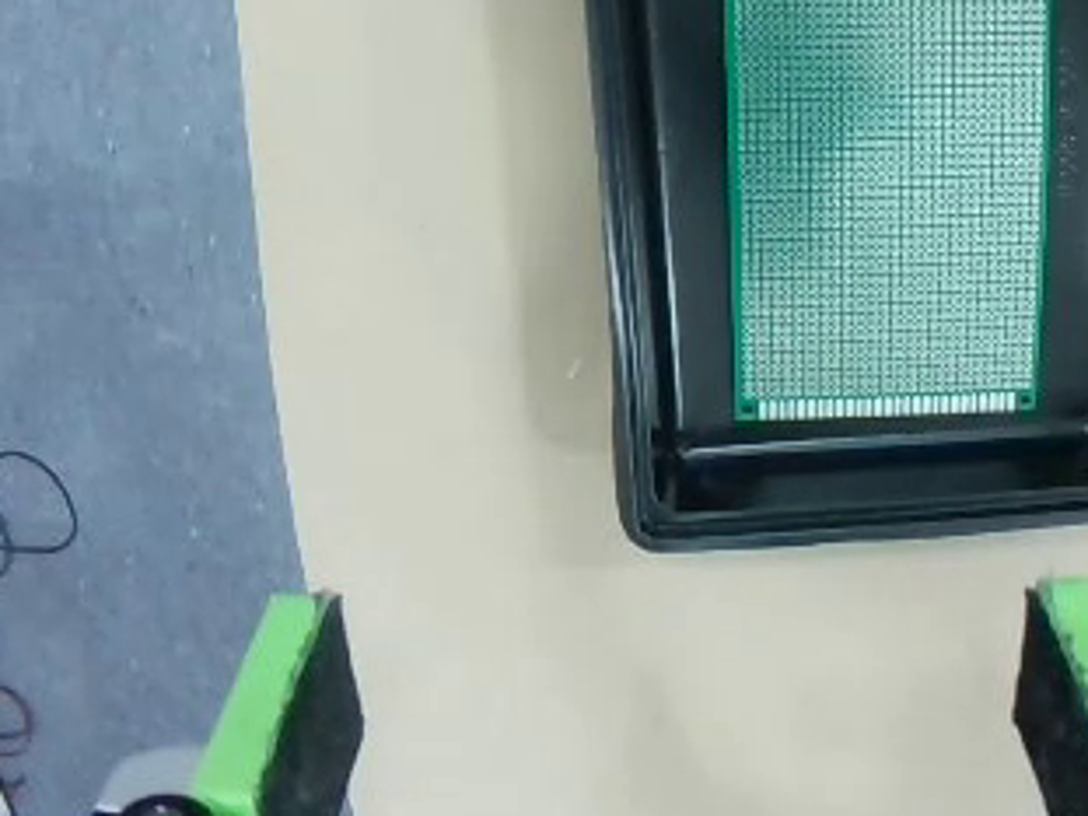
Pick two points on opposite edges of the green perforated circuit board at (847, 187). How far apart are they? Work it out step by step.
Real span ≈ 7.9 cm
Edges: (729, 187), (1044, 187)
Apparent span = 1044 − 729 = 315 px
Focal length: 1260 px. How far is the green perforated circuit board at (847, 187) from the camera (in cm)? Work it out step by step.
Depth = focal length × real span / apparent span = 1260 × 7.9 / 315 = 31.6 cm
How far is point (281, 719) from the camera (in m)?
0.114
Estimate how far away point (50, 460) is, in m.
1.336
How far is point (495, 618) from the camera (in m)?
0.352
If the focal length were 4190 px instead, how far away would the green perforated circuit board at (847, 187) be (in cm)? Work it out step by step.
Depth = focal length × real span / apparent span = 4190 × 7.9 / 315 = 105.1 cm
